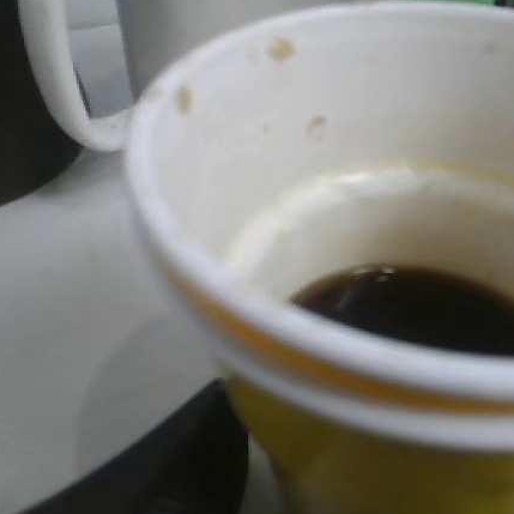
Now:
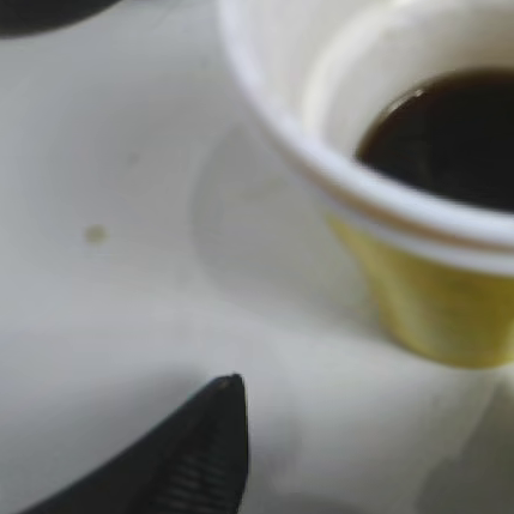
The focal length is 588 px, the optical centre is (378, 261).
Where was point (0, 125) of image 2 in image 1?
out of view
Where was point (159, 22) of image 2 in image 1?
[38, 242]
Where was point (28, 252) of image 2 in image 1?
out of view
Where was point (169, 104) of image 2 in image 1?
[25, 325]
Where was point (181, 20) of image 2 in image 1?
[62, 242]
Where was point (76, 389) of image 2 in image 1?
out of view
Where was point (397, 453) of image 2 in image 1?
out of view
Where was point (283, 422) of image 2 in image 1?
out of view
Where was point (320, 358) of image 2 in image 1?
out of view
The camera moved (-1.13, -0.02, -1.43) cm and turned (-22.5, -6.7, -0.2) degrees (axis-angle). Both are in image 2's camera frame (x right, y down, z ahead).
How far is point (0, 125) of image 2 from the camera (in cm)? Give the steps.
Match in image 1: out of view, so can't triangulate
Depth ≈ 16.2 cm
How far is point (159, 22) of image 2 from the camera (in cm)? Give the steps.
Match in image 1: (38, 242)
Lens distortion: small
Without the rotation = (38, 242) rotated by (22.5, 6.7, 0.2) degrees = (99, 3)
Shift in x = 99 - 159 = -60 px
Pixels from centre = 99 - 378 = -279 px
Depth = (focal length · move right - pixels from centre · move ahead) / shift = (588 · (-1.13) - (-279) · (-1.43)) / (-60) = (-664.44 - 398.97) / (-60) = -1063.41 / (-60) = 17.7 cm
